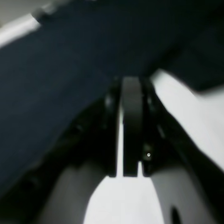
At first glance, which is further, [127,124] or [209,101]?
[209,101]

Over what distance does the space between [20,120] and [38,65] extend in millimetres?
176

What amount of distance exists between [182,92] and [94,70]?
0.173 m

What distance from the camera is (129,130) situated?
0.094 m

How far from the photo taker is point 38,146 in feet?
0.988

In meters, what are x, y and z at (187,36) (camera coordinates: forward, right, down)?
(0.395, 0.135, -0.135)

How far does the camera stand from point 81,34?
554 mm

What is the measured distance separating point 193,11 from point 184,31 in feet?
0.279

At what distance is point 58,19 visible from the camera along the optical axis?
69.7 cm

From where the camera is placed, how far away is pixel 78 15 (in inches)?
26.35

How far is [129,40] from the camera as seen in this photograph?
0.455m

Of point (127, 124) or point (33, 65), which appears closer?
point (127, 124)

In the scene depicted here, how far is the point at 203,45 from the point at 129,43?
5.73 inches

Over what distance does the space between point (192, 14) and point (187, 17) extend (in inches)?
0.57

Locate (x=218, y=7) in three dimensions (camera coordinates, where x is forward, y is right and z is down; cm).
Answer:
(44.2, 21.4, -21.0)

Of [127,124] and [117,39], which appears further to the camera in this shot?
[117,39]

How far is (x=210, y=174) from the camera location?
2.44 inches

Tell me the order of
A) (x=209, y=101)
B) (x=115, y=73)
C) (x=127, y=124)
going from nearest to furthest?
(x=127, y=124), (x=209, y=101), (x=115, y=73)

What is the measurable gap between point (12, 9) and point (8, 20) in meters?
0.037

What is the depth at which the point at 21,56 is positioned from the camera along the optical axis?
56.1 centimetres

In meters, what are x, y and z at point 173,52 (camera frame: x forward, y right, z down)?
(0.370, 0.104, -0.099)

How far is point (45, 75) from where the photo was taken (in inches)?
17.67

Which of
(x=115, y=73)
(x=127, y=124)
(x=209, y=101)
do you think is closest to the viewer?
(x=127, y=124)
